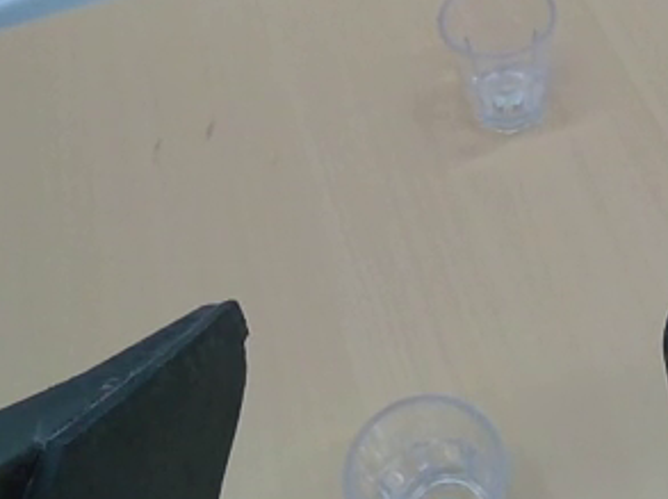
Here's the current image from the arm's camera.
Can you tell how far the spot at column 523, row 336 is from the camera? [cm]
44.2 centimetres

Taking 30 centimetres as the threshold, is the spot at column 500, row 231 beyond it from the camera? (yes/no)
yes

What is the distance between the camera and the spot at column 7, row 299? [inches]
21.1 inches

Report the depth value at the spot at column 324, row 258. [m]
0.497 metres

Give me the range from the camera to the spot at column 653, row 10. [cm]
53.7 centimetres

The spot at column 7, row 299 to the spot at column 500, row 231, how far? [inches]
11.0 inches

